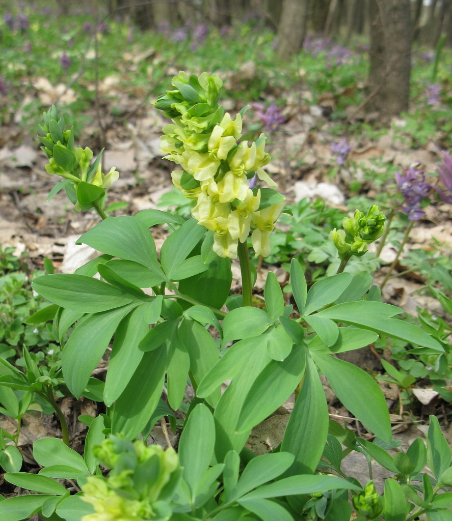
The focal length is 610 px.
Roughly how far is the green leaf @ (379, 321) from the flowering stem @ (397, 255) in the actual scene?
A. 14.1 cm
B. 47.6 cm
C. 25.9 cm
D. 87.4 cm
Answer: A.
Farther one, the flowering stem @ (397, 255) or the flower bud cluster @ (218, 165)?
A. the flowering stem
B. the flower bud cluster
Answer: A.
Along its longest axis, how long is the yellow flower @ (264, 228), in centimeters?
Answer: 2.3 cm.
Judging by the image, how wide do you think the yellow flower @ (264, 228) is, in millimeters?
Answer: 9 mm.
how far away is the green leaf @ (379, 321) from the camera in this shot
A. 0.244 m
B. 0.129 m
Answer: A.
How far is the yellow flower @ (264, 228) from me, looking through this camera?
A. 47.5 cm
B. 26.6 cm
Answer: B.
